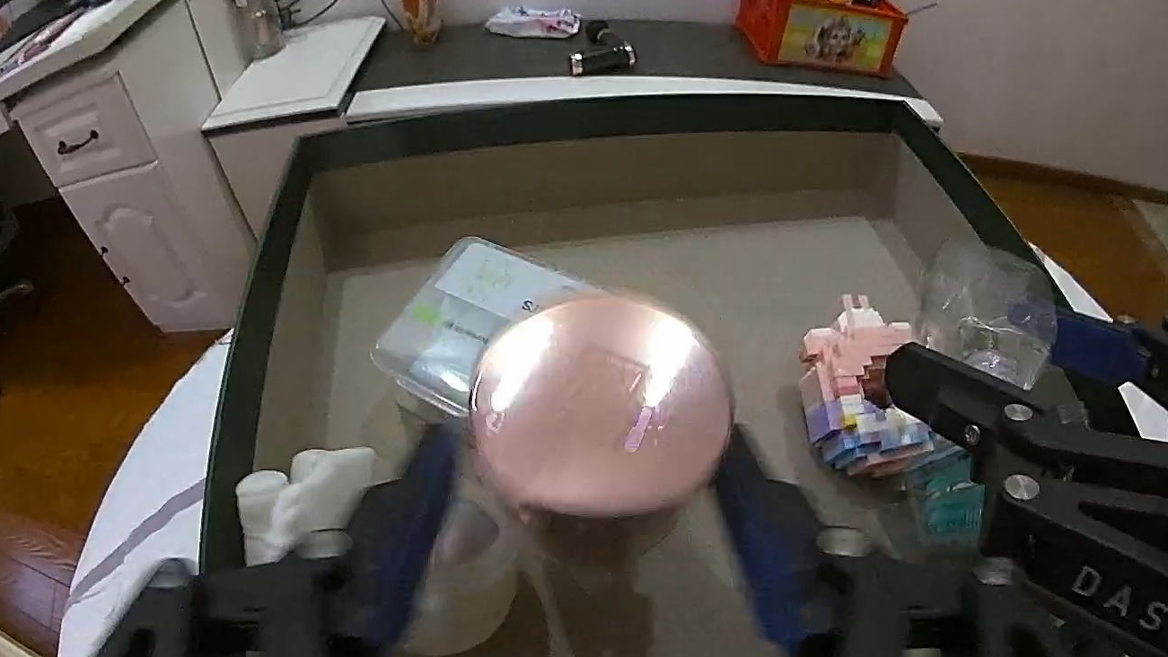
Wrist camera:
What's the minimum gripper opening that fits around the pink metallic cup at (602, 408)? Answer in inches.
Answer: 1.9
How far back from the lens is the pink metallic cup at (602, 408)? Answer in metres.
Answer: 0.094
